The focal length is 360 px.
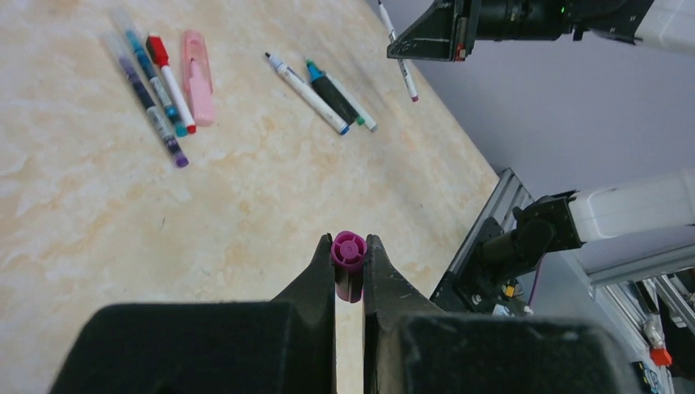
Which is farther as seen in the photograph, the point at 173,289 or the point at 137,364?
the point at 173,289

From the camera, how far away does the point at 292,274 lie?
0.33 metres

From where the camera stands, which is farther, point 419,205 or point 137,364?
point 419,205

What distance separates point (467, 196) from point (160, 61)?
1.577 ft

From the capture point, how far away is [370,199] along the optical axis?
0.45 meters

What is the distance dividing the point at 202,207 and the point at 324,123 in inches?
8.13

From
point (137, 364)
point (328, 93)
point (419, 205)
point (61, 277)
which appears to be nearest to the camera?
point (137, 364)

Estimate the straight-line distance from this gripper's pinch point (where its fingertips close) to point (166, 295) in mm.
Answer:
182

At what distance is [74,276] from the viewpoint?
23.0 centimetres

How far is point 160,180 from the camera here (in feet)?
0.96

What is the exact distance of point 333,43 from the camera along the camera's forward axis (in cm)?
56.0

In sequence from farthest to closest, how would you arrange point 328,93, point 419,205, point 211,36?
1. point 419,205
2. point 328,93
3. point 211,36

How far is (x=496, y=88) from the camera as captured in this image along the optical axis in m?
0.71

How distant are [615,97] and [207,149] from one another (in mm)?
677

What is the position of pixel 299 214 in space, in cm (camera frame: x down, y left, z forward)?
(1.8, 5.5, 36.6)

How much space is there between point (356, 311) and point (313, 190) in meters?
0.14

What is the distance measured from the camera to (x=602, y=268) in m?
0.75

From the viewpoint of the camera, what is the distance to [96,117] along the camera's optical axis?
0.28 m

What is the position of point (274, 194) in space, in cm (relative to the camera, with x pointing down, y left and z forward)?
(-0.2, 7.9, 35.8)

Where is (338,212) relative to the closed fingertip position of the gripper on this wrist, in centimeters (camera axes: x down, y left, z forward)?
(-0.2, 1.7, 25.3)

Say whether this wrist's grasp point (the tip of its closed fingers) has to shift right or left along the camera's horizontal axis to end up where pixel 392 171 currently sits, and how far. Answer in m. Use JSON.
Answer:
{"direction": "right", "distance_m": 0.056}

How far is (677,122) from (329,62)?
58.8cm

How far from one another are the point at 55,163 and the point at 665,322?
1475 mm

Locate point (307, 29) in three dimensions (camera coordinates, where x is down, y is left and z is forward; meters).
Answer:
(-0.254, 0.069, 0.535)

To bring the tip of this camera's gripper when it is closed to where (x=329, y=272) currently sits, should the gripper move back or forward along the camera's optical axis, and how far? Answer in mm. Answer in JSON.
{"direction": "back", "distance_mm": 47}

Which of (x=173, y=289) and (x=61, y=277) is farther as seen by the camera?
(x=173, y=289)

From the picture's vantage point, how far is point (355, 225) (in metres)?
0.41
